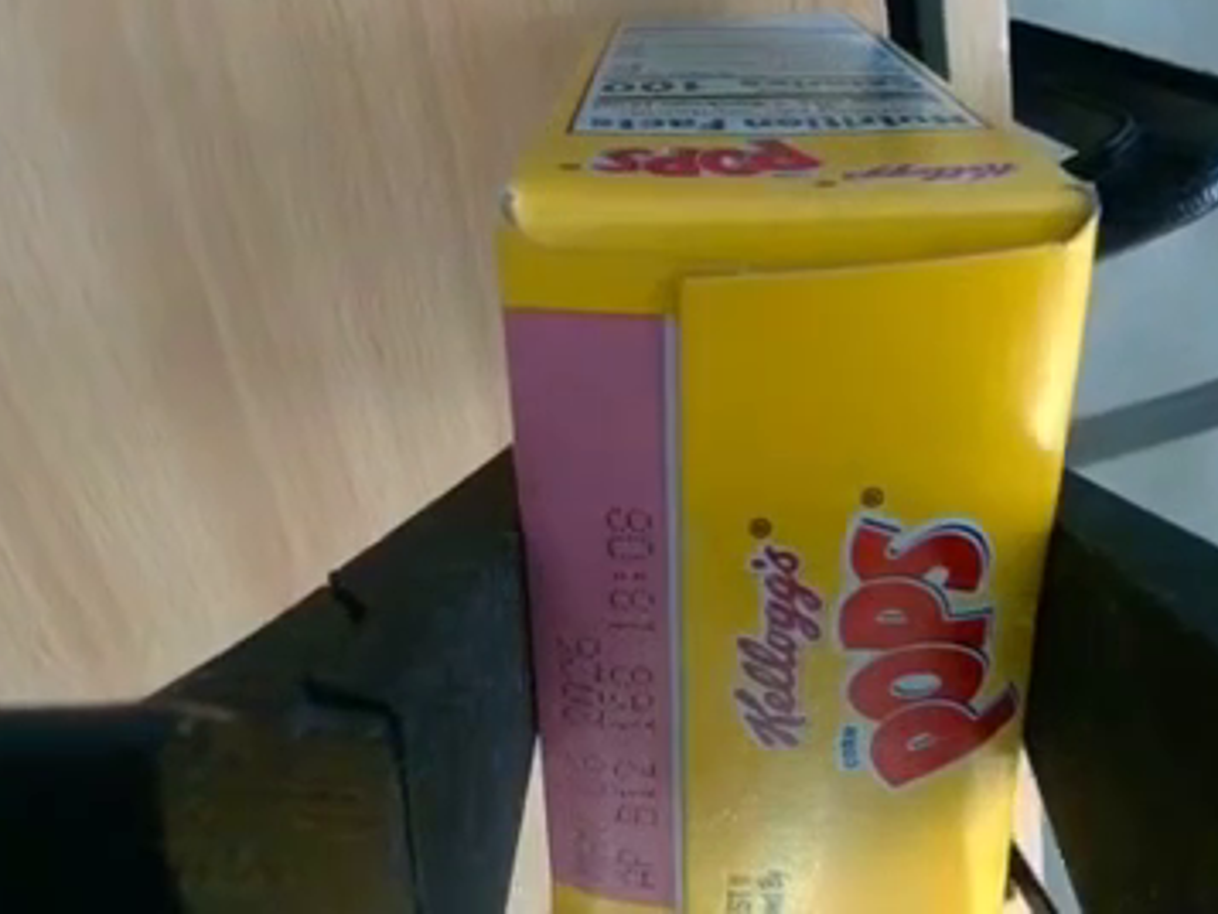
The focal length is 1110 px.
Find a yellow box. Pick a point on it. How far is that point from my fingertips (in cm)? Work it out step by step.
Where the fingertips would meet: at (785, 492), depth ≈ 10.9 cm
Yellow box: at (796, 247), depth ≈ 7.9 cm
Forward = object depth − fingertip depth = 7.9 − 10.9 = -3.0 cm
Right of the fingertips ≈ -0.2 cm
Down from the fingertips ≈ -2.2 cm
Distance = √(forward² + right² + down²) = √((-3.0)² + (-0.2)² + (-2.2)²) = 3.7 cm
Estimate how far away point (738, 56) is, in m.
0.141
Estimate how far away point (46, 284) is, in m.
0.193
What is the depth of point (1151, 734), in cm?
7.3
